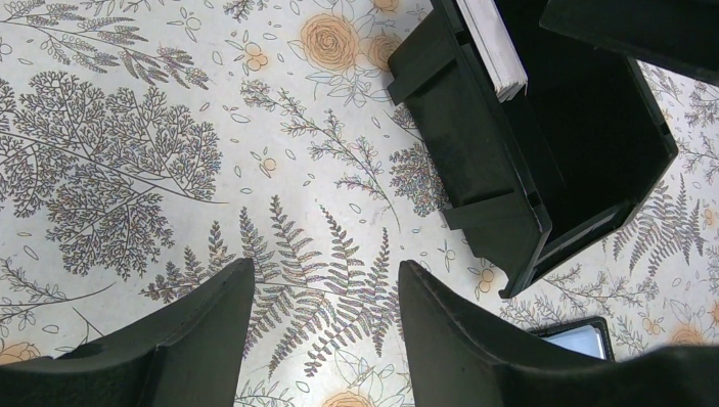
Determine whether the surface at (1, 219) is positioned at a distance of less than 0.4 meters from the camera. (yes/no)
Yes
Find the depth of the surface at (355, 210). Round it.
Around 0.27 meters
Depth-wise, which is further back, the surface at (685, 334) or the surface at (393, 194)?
The surface at (685, 334)
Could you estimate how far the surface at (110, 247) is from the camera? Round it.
Around 0.22 meters
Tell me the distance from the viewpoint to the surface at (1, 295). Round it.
Around 0.20 meters
